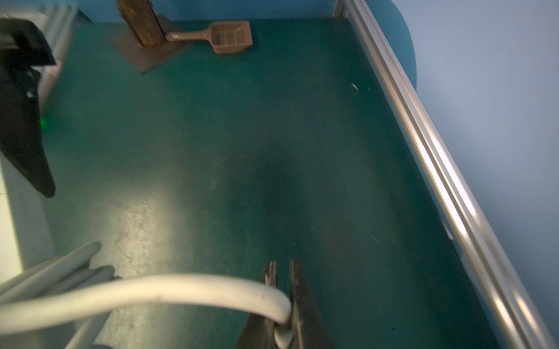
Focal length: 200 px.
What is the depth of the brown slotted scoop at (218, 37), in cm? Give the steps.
Actual span ≈ 20.5 cm
Edges: (168, 40), (251, 36)
Span in the image = √((251 − 168)² + (40 − 36)²) = 83 px
Depth = focal length × actual span ÷ span in the image = 200 × 20.5 ÷ 83 = 49.4 cm
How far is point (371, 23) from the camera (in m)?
0.436
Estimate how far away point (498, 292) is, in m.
0.245
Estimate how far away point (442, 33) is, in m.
0.338
